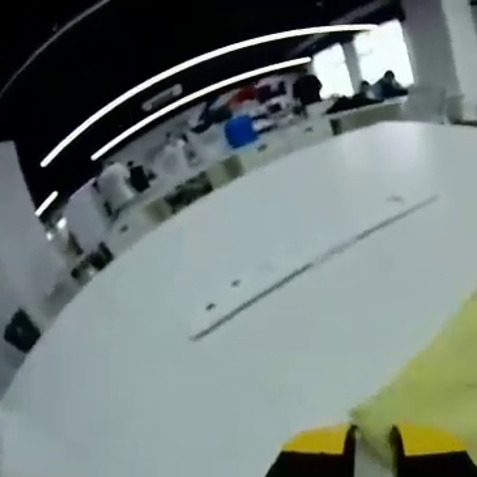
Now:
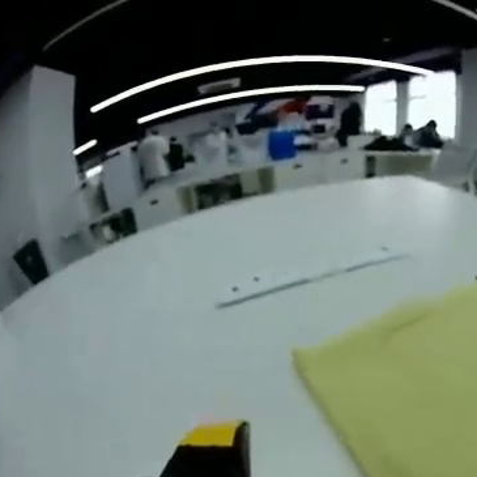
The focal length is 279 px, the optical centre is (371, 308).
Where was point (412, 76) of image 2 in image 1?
[355, 34]
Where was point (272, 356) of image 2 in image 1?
[288, 409]
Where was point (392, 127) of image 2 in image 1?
[349, 87]
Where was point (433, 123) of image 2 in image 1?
[390, 73]
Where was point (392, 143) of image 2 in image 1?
[354, 100]
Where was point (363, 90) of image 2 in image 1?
[310, 60]
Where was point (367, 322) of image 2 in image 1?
[420, 311]
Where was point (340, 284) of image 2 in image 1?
[355, 260]
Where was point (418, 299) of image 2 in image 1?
[476, 258]
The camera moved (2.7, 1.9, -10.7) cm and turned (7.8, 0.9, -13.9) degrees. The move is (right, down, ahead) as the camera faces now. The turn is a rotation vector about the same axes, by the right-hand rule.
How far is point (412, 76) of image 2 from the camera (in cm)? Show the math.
In image 1: (355, 34)
Lens distortion: too large to triangulate
Depth ≈ 429.1 cm
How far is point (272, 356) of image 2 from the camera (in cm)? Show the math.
In image 1: (288, 409)
Lens distortion: too large to triangulate
Depth ≈ 24.1 cm
